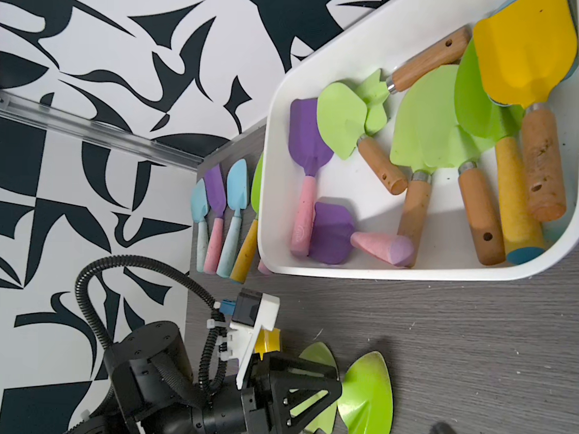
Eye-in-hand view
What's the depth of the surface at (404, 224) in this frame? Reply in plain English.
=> The z-distance from the camera to the surface at (404, 224) is 12.9 inches.
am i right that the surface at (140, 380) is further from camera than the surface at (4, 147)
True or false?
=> False
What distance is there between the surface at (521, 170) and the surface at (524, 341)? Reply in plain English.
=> The vector from the surface at (521, 170) to the surface at (524, 341) has a length of 5.0 inches.
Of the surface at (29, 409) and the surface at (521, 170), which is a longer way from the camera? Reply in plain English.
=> Of the pair the surface at (29, 409) and the surface at (521, 170), the one farther out is the surface at (29, 409).
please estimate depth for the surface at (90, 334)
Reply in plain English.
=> The surface at (90, 334) is at a depth of 28.6 inches.
